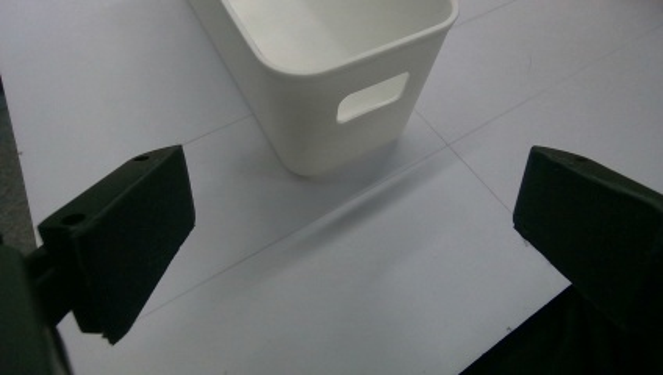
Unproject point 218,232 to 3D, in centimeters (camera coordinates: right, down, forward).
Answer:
(-6.6, 2.6, 19.9)

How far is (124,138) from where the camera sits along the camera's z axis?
22.8 cm

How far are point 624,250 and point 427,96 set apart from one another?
0.207 metres

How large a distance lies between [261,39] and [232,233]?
0.166m

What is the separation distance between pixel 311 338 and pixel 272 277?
3.8cm

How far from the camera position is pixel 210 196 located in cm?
21.0

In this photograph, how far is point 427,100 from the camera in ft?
0.818

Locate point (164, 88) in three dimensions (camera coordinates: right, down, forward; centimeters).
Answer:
(-12.4, -7.4, 25.0)

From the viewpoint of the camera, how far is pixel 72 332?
17.1cm

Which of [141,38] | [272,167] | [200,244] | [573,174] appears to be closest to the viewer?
[573,174]

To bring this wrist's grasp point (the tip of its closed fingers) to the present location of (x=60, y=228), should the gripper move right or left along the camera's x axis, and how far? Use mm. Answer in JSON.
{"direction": "left", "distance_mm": 50}

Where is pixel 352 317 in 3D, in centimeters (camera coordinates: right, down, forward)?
(1.1, 6.8, 17.8)

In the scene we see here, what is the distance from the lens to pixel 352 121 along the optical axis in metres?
0.177

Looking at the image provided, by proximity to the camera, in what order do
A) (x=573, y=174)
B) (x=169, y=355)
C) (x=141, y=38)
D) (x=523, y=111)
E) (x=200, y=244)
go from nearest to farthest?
(x=573, y=174)
(x=169, y=355)
(x=200, y=244)
(x=523, y=111)
(x=141, y=38)

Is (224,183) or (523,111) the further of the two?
(523,111)

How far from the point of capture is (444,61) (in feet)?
0.883

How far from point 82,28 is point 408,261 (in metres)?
0.317

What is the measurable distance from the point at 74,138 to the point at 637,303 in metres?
0.289

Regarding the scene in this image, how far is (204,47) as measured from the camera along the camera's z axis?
27.1 cm

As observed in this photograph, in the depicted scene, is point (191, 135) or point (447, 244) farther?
point (191, 135)

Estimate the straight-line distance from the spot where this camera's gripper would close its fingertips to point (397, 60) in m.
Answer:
0.072

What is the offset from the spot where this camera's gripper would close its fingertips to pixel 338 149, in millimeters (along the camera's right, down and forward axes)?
(-1, -18, 88)

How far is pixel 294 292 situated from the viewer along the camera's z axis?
0.601 feet

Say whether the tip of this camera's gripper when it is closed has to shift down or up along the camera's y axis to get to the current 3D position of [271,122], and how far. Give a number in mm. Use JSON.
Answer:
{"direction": "up", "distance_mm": 31}

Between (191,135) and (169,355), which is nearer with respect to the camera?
(169,355)

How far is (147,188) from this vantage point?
74 millimetres

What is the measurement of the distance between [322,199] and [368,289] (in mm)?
60
